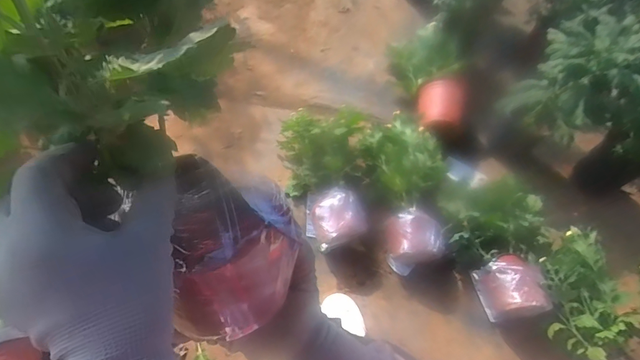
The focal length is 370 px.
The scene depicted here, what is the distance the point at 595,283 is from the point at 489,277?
0.665ft

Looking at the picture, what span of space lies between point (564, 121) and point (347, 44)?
0.843 meters

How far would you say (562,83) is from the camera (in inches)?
34.26

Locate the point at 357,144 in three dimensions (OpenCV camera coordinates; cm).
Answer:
(10.4, -10.0, 105.3)

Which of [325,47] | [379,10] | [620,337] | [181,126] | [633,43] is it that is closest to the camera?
[620,337]

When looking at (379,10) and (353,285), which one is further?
(379,10)

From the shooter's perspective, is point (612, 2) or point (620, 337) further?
point (612, 2)

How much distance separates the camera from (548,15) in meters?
1.340

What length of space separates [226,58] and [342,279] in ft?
2.849

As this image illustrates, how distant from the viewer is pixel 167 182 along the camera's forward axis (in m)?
0.227

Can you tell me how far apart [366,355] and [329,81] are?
1.175 metres

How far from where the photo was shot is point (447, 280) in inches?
34.78

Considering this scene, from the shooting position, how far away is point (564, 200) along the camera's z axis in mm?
1261

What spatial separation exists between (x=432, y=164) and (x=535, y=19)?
758 mm

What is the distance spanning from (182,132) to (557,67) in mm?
1042

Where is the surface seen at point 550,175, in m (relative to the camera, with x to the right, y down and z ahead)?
(0.766, -0.015, 1.255)

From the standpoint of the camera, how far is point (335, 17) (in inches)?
59.13

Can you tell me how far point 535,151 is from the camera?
1.238m

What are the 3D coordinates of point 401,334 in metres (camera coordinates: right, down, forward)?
(0.190, 0.364, 0.851)

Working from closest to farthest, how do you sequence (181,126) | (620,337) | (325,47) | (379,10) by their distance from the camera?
(620,337) < (181,126) < (325,47) < (379,10)

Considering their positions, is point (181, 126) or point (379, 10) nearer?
point (181, 126)

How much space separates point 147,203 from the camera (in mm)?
210

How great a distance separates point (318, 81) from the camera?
53.99 inches
